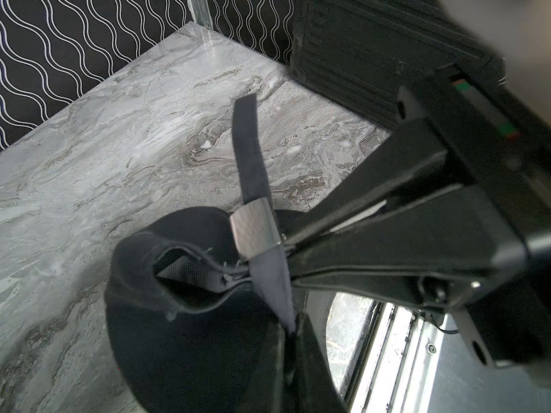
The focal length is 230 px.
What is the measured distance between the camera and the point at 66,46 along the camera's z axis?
1.574 feet

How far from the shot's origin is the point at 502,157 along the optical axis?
6.4cm

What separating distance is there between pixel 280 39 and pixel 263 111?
23.2 centimetres

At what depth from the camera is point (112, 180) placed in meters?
0.44

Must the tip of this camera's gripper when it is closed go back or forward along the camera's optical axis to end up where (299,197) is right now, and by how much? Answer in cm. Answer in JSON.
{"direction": "forward", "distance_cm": 32.8}

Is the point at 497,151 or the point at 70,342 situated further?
the point at 70,342

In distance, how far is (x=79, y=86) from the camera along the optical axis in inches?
20.87

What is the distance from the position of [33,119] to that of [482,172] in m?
0.70

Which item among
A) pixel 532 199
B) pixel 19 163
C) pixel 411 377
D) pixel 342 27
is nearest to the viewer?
pixel 532 199

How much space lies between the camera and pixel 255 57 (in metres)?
0.59

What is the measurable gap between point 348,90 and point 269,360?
511 mm

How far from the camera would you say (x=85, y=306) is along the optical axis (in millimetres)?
357

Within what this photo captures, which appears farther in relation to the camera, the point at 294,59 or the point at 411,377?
the point at 294,59

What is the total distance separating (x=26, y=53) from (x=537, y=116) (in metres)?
0.69

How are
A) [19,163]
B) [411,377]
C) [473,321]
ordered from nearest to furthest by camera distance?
[473,321] → [411,377] → [19,163]

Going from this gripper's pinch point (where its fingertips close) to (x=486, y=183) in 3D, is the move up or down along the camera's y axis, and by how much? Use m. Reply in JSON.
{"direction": "up", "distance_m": 0.052}

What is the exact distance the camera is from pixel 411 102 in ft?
0.29

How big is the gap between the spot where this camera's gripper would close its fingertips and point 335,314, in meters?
0.29

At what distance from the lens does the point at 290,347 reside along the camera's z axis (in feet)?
0.27

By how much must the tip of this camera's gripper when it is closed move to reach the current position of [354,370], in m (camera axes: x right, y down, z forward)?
(0.103, 0.165, 0.224)

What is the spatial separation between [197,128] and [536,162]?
20.02 inches

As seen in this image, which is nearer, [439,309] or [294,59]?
[439,309]

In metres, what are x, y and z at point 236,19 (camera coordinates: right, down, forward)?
(-0.106, -0.488, 0.630)

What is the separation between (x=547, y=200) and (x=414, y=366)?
14.00 inches

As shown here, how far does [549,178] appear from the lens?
2.47 inches

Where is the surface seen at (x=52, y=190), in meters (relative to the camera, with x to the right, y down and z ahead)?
(-0.386, -0.027, 0.431)

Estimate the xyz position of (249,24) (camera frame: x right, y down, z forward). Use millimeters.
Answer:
(-69, -467, 617)
